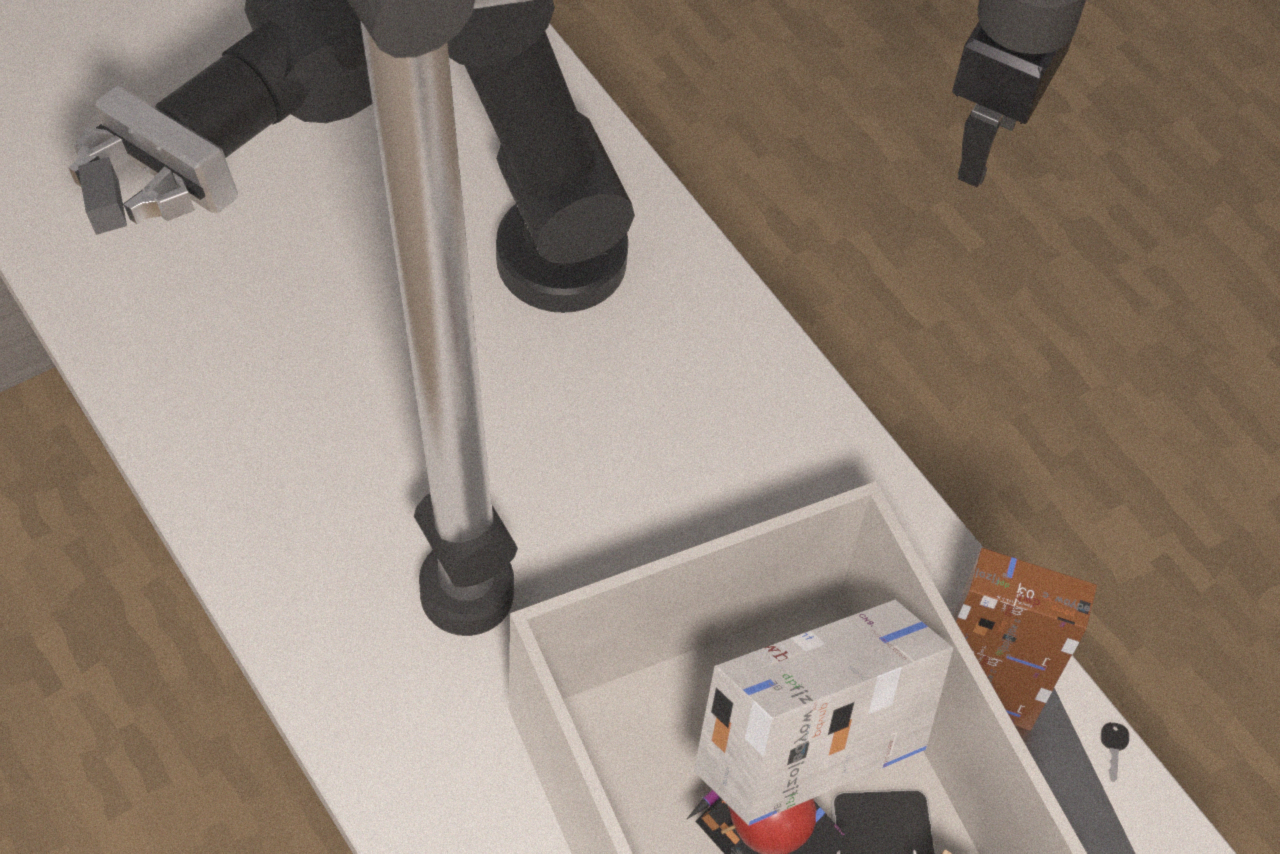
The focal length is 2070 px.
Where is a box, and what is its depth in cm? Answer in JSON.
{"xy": [1022, 628], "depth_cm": 153.5}
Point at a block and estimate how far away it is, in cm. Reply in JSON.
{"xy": [102, 196], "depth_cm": 155.0}
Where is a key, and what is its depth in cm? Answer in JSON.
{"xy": [1114, 744], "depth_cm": 166.0}
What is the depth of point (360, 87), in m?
1.653
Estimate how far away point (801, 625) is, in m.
1.699
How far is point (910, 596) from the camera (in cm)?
156.5
